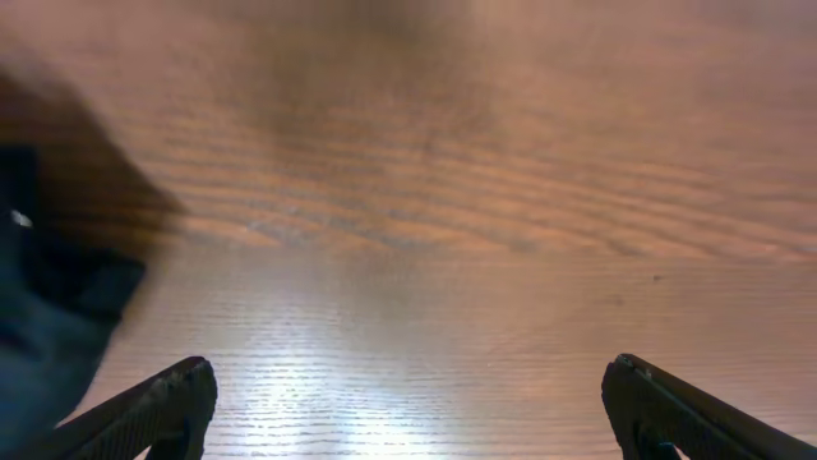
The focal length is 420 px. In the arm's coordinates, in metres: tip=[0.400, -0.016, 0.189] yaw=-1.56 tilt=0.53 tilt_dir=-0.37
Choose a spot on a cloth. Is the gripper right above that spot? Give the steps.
Cloth: at (69, 283)
Spot straight below the gripper: (351, 287)
Error right in the picture ≈ -0.131 m
Error up in the picture ≈ 0.011 m
Picture right, in the arm's axes = (cos(yaw), sin(yaw)) = (cos(-1.56), sin(-1.56)) = (0.011, -1.000)
Picture up, in the arm's axes = (-sin(yaw), cos(yaw)) = (1.000, 0.011)
Move = error right * picture right + error up * picture up = -0.131 * (0.011, -1.000) + 0.011 * (1.000, 0.011) = (0.010, 0.131) m
Target = tip + move = (0.400, -0.016) + (0.010, 0.131) = (0.410, 0.115) m
Distance to move = sqrt(0.010^2 + 0.131^2) = 0.131 m
Lined up (within 0.02 m)? 0.131 >= 0.02, so no
